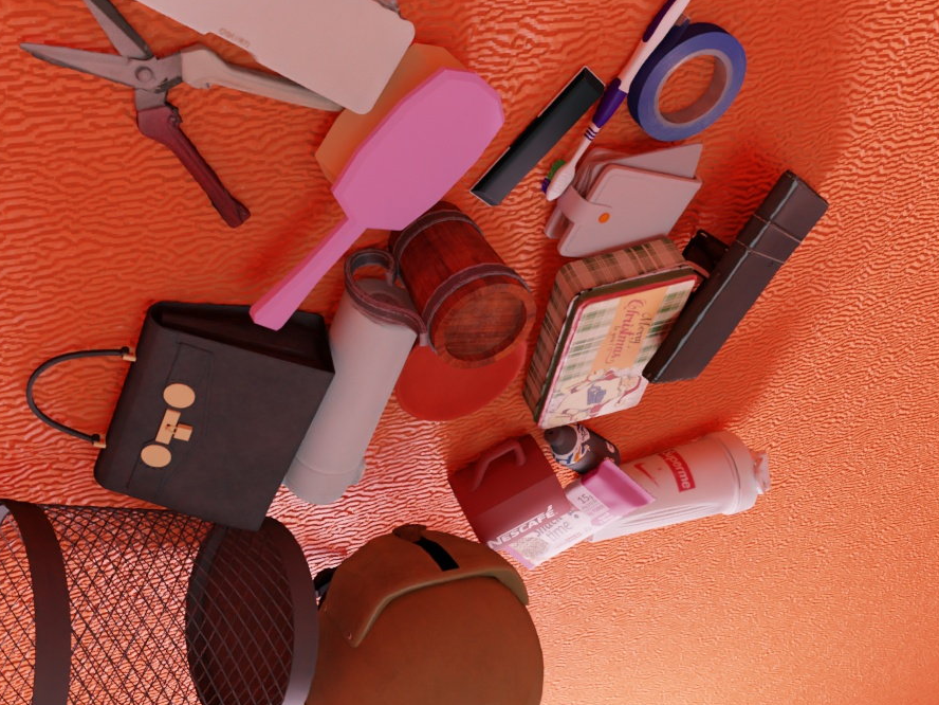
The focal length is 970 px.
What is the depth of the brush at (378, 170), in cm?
66.4
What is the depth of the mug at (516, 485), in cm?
96.5
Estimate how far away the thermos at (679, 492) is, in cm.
109.5
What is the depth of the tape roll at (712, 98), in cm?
74.2
